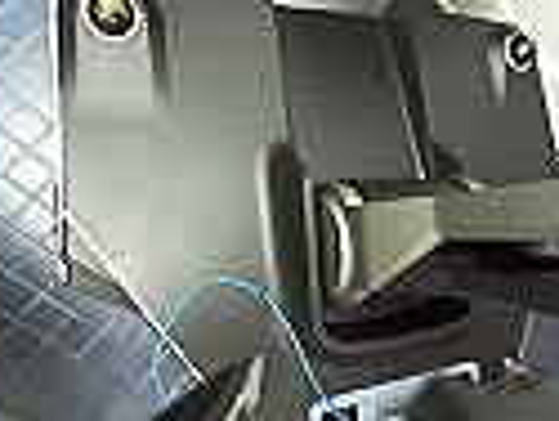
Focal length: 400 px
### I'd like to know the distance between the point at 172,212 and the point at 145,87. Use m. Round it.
They're about 0.13 metres apart.

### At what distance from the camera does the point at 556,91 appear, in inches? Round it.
About 35 inches from the camera.

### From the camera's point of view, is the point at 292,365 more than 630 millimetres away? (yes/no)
no

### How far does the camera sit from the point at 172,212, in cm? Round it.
Its depth is about 39 centimetres.

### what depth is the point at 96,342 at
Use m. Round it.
I'd say 0.65 metres.

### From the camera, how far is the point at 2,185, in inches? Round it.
Maybe 24 inches.

